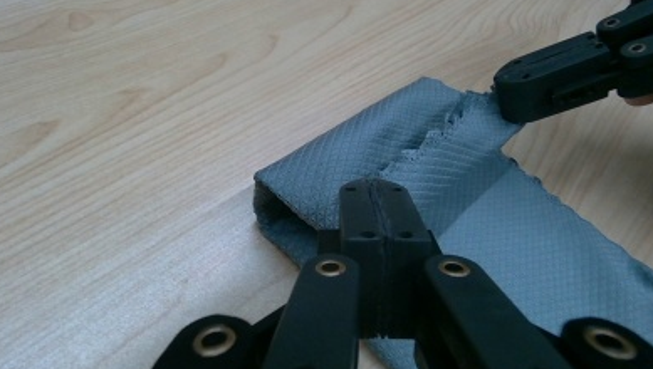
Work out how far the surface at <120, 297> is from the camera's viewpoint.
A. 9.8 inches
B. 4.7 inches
B
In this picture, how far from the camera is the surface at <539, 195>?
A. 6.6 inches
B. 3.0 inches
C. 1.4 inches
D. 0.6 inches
A
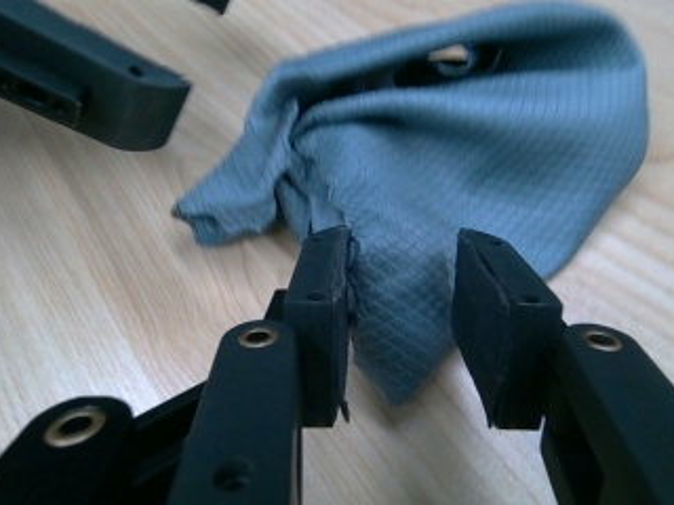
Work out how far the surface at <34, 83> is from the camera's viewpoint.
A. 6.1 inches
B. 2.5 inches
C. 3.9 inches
C
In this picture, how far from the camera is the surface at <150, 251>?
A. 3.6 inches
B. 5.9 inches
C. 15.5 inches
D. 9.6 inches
B
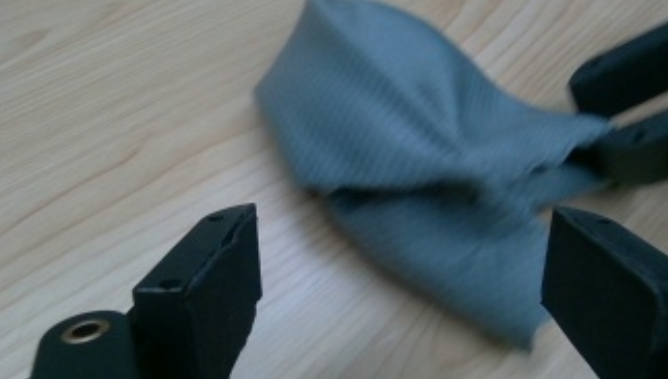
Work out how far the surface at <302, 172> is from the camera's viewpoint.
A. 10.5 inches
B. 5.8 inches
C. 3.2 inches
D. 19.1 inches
B
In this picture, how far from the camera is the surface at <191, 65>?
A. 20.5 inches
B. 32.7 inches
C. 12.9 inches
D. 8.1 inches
D
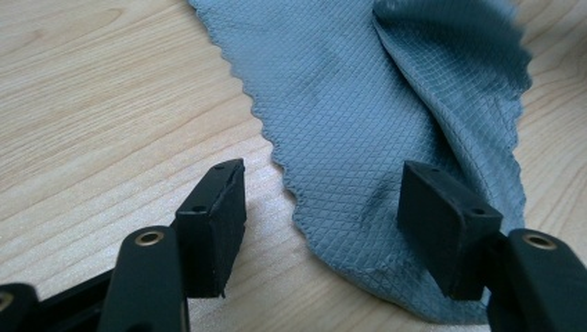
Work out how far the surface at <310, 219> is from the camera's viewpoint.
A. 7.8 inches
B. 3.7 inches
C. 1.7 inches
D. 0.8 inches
B
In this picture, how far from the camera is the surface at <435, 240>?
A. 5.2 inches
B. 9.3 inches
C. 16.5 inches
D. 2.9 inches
D
